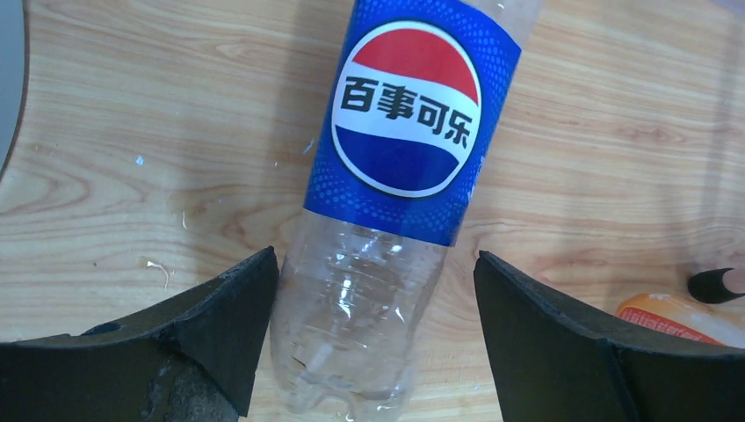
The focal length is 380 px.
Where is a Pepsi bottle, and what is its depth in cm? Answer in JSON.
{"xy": [430, 52], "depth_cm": 11.3}
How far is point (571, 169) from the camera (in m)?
0.203
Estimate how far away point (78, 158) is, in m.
0.138
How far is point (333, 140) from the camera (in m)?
0.120
